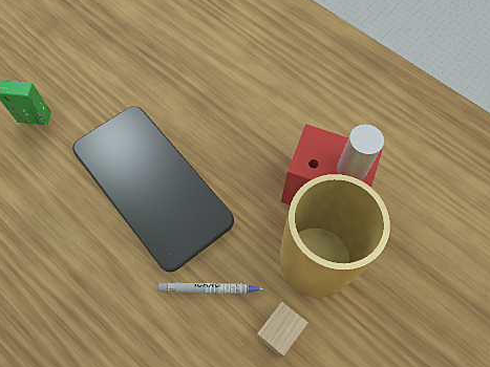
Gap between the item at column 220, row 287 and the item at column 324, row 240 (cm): 2.1
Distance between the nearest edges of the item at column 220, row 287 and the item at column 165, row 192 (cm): 1.0
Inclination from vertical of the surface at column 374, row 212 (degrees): 0
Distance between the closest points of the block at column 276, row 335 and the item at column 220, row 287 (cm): 1.9
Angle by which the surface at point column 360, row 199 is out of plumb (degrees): 0
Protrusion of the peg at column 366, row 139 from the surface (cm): 4.9
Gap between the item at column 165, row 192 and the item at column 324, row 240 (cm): 4.7
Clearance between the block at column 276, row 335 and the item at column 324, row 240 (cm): 1.7
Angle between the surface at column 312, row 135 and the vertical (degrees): 90
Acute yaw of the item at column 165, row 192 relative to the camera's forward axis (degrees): 41
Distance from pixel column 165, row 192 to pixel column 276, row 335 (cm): 15.7
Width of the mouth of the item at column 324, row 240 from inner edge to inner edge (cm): 6.0
